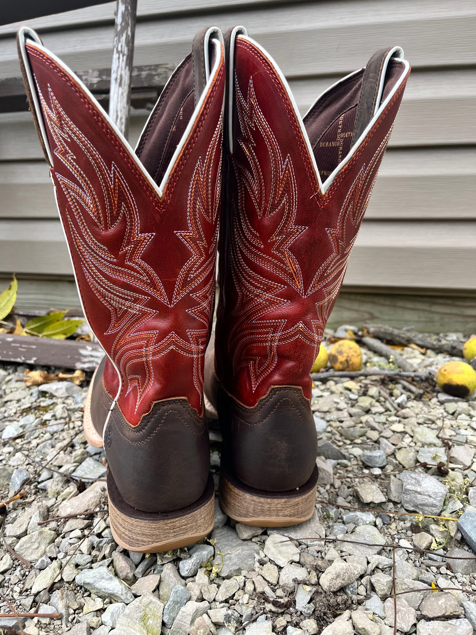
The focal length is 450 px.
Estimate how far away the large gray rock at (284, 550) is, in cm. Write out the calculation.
Opposite edges: (270, 535), (298, 561)
Actual span: about 2.7 cm
Span in the image = sqrt((298 - 270)^2 + (561 - 535)^2) = 38 px
Distance = focal length * actual span / span in the image = 450 * 2.7 / 38 = 32.0 cm
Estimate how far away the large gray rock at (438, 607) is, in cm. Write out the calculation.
Opposite edges: (419, 607), (458, 603)
Actual span: about 2.4 cm
Span in the image = sqrt((458 - 419)^2 + (607 - 603)^2) = 39 px
Distance = focal length * actual span / span in the image = 450 * 2.4 / 39 = 27.7 cm
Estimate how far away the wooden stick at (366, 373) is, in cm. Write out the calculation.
Opposite edges: (310, 376), (429, 374)
Actual span: about 14.9 cm
Span in the image = sqrt((429 - 310)^2 + (376 - 374)^2) = 119 px
Distance = focal length * actual span / span in the image = 450 * 14.9 / 119 = 56.3 cm
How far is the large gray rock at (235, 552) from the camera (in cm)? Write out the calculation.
Opposite edges: (228, 526), (228, 578)
Actual span: about 3.6 cm
Span in the image = 578 - 526 = 52 px
Distance = focal length * actual span / span in the image = 450 * 3.6 / 52 = 31.2 cm
